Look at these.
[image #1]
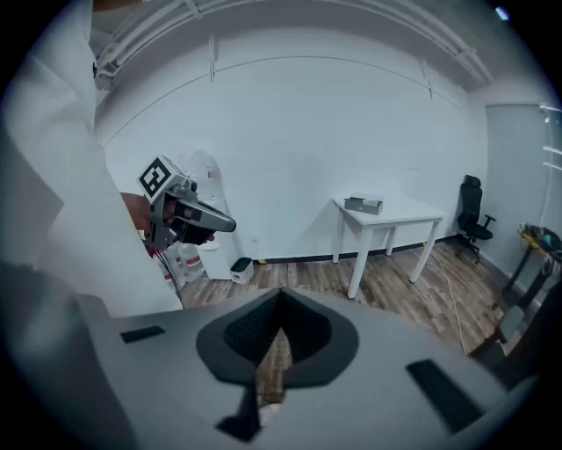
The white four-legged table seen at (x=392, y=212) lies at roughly 0.730 meters from the camera.
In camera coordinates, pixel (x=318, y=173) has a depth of 1.108 meters.
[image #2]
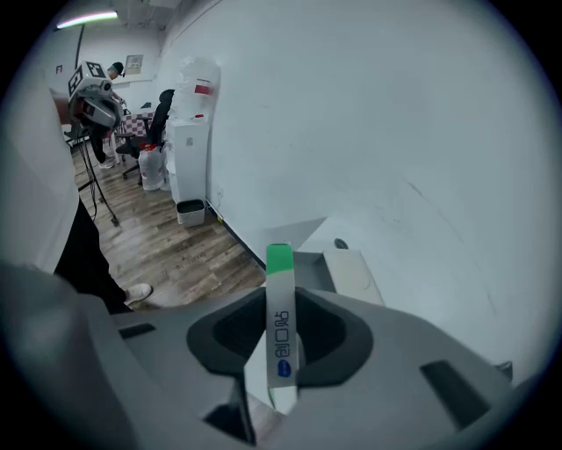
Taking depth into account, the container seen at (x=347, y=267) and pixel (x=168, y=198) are 1.699 meters apart.
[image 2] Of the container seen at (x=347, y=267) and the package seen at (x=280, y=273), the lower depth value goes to the package.
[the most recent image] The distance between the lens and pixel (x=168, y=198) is 1.187 meters.
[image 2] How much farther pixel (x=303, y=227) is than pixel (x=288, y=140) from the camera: 0.131 meters.
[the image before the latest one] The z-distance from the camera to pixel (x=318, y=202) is 1.209 meters.
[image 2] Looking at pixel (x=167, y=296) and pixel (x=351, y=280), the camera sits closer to pixel (x=351, y=280).
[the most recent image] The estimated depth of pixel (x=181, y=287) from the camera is 0.744 meters.
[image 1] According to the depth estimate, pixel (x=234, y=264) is 1.269 meters from the camera.
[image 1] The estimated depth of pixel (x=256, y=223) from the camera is 1.323 meters.
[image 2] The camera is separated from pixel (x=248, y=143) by 0.653 meters.
